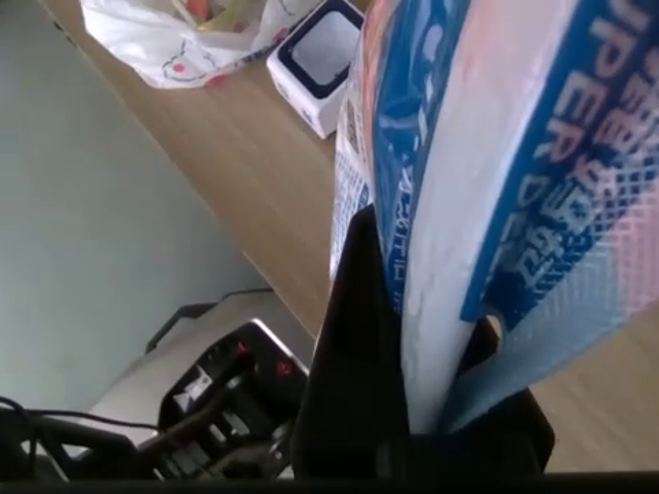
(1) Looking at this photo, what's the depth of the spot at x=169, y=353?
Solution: 108 cm.
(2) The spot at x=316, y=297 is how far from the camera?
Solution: Maybe 46 cm.
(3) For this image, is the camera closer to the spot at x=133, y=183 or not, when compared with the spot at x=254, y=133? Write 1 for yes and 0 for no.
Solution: 0
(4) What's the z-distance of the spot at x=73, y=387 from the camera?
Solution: It's 136 cm away.
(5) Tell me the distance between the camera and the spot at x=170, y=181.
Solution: It's roughly 145 cm from the lens.
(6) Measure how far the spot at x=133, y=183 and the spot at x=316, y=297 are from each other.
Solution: My estimate is 124 cm.
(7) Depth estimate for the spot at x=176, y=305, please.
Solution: Estimated at 135 cm.
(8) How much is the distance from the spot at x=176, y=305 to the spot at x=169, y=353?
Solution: It's about 30 cm.
